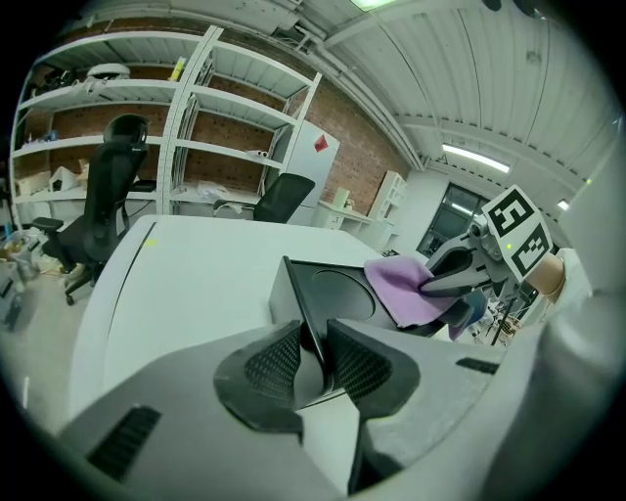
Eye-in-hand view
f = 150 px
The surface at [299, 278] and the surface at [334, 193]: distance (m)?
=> 2.733
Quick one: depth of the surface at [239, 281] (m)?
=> 0.230
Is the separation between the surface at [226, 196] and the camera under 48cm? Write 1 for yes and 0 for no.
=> 0
